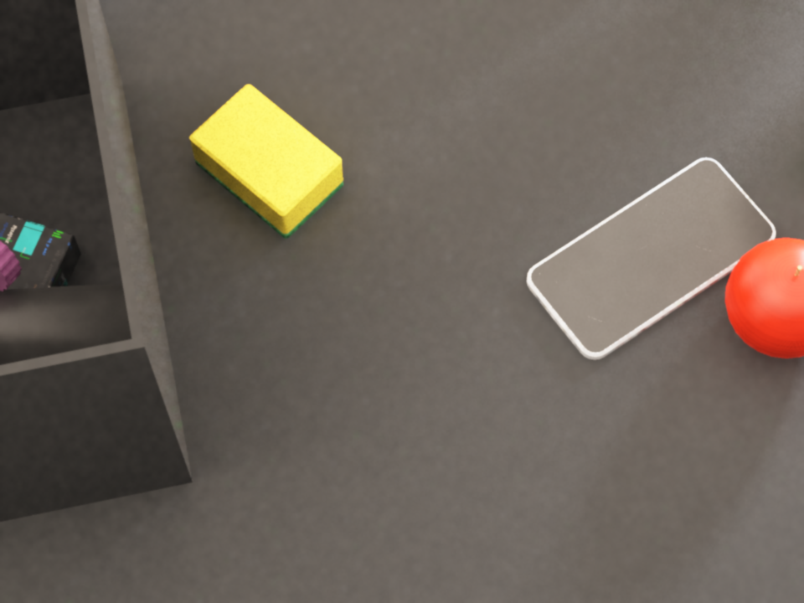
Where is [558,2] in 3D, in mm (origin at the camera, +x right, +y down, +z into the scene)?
(111, -213, 1298)

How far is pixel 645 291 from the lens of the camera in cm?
119.6

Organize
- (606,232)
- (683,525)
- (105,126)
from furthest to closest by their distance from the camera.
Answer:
(606,232), (683,525), (105,126)

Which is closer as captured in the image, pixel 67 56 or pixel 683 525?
pixel 683 525

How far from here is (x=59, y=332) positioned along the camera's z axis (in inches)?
43.60

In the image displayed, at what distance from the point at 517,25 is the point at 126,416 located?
1.433 feet

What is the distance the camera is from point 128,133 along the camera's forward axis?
4.004 ft

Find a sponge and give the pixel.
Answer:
[267, 161]

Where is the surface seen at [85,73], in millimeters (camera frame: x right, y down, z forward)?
(-215, -155, 1243)

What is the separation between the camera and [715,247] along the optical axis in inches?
47.56

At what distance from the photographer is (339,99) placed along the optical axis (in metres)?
1.267

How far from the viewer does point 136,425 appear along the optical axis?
1048mm

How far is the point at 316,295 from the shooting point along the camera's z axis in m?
1.206

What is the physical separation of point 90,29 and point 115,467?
0.263 m

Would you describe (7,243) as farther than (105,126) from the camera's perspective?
Yes

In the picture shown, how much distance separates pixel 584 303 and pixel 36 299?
1.151ft

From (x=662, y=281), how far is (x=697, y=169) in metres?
0.088

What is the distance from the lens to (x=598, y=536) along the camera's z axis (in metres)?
1.136
